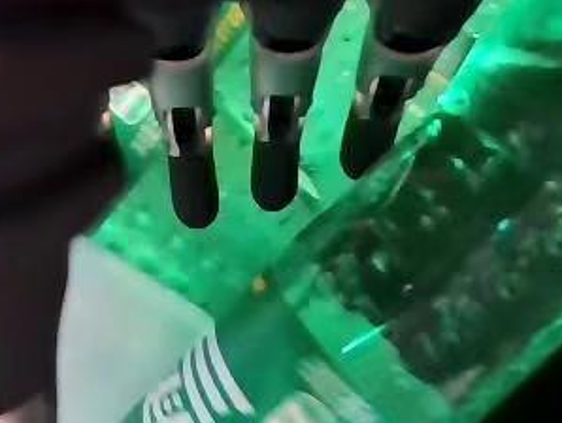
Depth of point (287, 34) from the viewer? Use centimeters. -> ~13.5 cm.
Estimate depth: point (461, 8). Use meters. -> ~0.112 m.
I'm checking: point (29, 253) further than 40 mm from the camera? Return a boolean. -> True
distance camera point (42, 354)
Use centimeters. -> ~6.8 cm.
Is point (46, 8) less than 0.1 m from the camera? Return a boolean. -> True
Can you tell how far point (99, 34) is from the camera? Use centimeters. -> ~5.5 cm.
